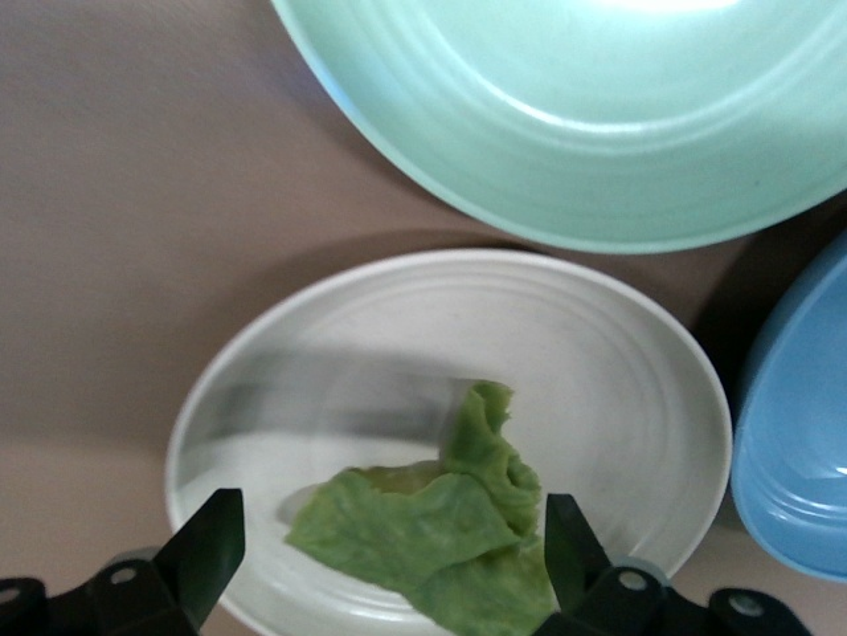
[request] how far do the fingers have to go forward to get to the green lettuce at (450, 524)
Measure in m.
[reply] 0.024 m
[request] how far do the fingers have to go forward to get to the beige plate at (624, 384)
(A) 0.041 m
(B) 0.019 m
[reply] B
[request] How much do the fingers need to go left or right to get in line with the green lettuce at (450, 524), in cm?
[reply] Right: 1.9 cm
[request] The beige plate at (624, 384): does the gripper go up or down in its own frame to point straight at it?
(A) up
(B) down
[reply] A
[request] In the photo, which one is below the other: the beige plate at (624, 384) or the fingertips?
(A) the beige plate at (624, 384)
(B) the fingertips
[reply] B
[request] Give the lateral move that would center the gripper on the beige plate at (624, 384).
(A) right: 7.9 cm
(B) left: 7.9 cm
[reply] A
